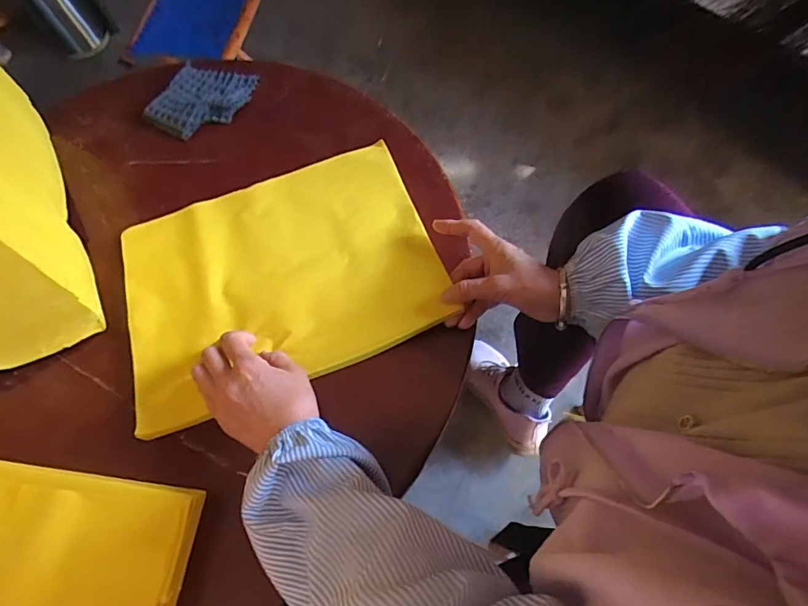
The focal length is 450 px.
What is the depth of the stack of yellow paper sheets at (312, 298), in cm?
52.5
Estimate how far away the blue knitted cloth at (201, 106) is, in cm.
64.1
